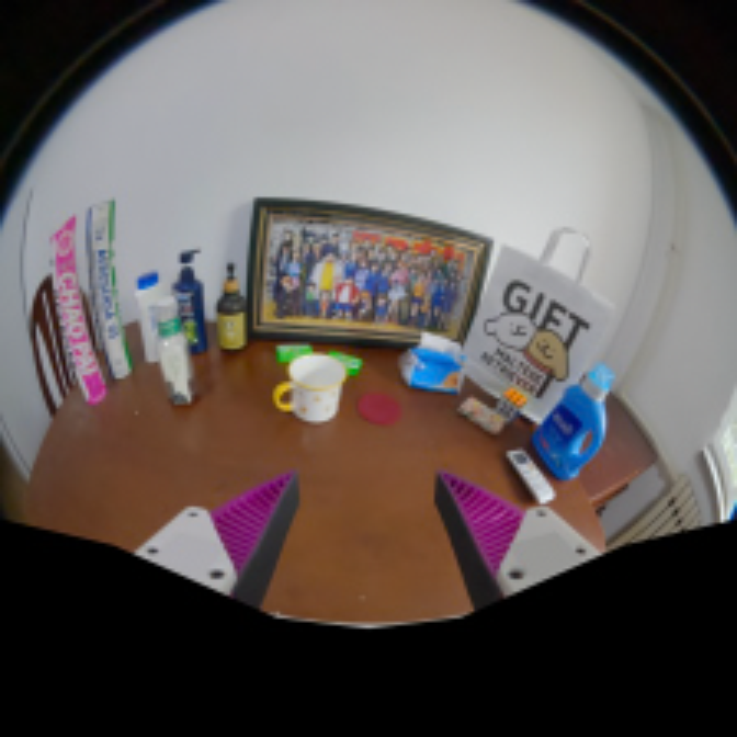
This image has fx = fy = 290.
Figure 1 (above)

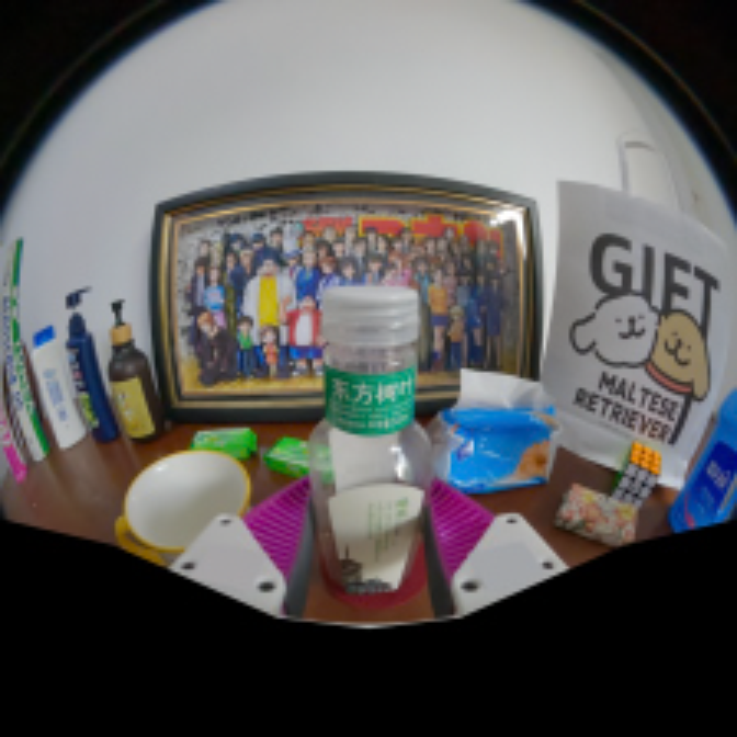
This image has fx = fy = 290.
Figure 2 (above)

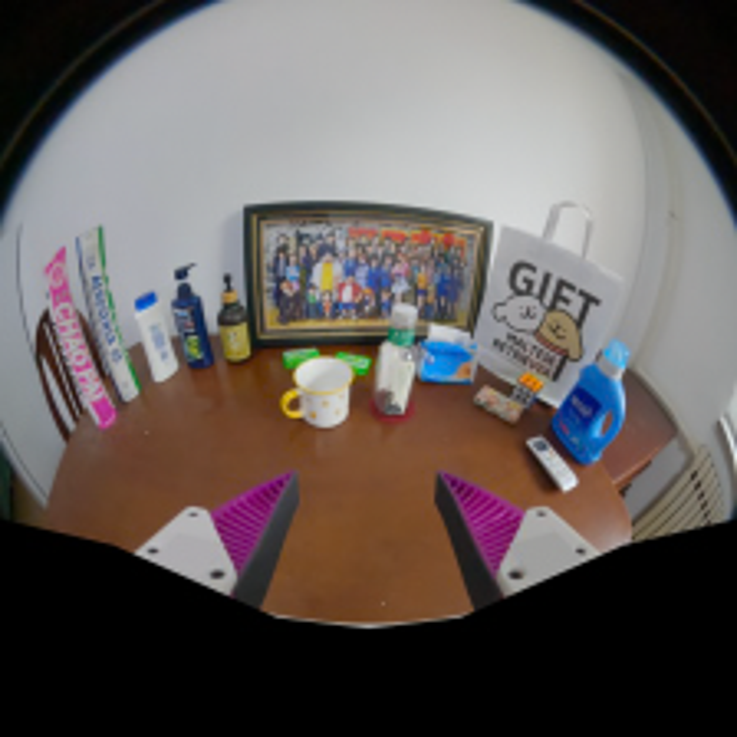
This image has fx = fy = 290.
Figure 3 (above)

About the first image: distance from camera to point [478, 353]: 67.1 centimeters.
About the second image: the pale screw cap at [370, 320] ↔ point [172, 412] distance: 40.8 centimeters.
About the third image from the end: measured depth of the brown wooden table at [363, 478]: 42.1 centimeters.
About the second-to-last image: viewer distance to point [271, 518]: 9.8 centimeters.
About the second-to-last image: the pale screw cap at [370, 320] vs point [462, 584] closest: Point [462, 584].
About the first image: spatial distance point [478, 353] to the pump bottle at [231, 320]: 57.6 centimeters.
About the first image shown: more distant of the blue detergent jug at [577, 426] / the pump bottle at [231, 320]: The pump bottle.
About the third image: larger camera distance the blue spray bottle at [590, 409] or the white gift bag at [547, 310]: The white gift bag.
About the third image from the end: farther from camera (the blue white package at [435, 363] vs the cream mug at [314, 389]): The blue white package.
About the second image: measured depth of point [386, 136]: 35.3 centimeters.
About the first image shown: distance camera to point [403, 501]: 39.9 centimeters.
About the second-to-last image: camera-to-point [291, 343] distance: 37.3 centimeters.
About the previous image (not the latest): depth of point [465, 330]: 40.0 centimeters.
